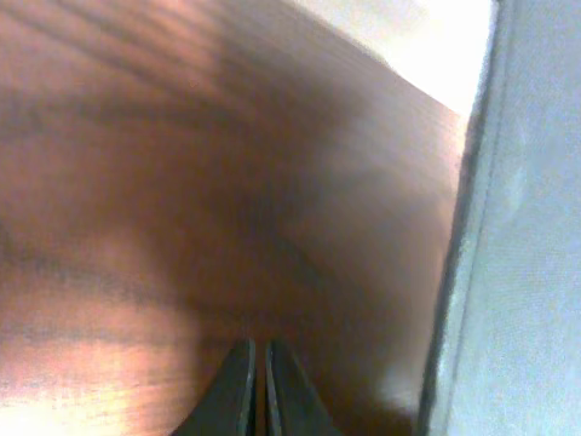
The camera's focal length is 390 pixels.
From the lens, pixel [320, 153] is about 20 cm away.
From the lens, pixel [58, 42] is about 12 cm away.
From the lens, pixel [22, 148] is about 11 cm away.
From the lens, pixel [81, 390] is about 12 cm away.
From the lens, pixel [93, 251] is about 12 cm away.
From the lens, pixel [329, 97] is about 21 cm away.
